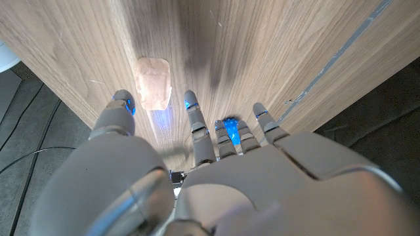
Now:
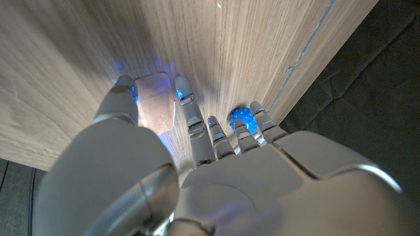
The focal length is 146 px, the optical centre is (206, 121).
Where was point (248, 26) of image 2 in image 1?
[246, 48]
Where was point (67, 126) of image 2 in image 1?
[85, 72]
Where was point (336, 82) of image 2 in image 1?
[342, 135]
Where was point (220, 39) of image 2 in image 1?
[219, 51]
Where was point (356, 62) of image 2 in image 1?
[366, 122]
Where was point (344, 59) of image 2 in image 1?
[356, 116]
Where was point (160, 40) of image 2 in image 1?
[167, 35]
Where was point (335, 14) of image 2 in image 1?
[343, 67]
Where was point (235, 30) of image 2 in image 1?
[233, 48]
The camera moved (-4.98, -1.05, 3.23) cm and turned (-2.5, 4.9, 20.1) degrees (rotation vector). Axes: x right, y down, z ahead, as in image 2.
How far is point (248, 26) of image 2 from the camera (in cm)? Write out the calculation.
Same point in image 1: (246, 48)
Lens distortion: small, but non-square pixels can throw off triangulation
Depth by eye: about 17.8 cm
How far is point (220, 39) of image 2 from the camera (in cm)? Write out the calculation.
Same point in image 1: (219, 51)
Lens distortion: small, but non-square pixels can throw off triangulation
Depth by eye: about 16.8 cm
